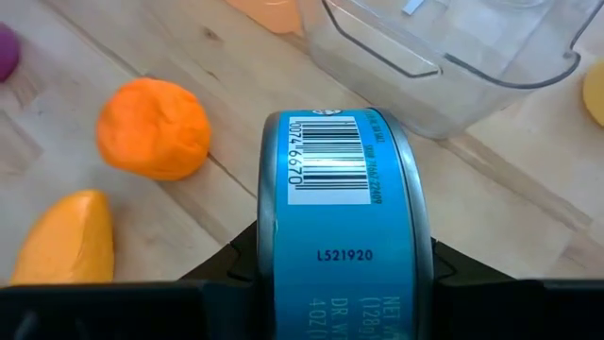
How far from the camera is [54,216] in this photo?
205 millimetres

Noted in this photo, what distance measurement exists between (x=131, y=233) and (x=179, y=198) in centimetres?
4.6

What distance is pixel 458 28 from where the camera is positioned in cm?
26.2

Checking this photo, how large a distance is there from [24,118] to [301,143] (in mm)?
321

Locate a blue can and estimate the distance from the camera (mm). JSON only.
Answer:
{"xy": [342, 222], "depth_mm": 60}

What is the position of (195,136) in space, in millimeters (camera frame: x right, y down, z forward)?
(-73, -22, 215)

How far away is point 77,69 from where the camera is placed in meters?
0.281

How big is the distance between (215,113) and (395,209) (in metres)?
0.225

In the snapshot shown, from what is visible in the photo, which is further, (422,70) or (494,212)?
(494,212)

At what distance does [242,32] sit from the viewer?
0.909 ft

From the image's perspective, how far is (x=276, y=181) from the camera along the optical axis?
0.064m

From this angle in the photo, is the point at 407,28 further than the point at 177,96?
Yes

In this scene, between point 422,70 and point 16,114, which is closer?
point 422,70

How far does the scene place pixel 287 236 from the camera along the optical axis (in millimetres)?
59

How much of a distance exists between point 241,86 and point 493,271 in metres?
0.239

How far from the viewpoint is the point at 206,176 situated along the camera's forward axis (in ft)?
0.809

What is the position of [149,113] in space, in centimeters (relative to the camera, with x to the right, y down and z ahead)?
(-9.9, -3.5, 20.2)

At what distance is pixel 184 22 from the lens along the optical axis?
0.933ft
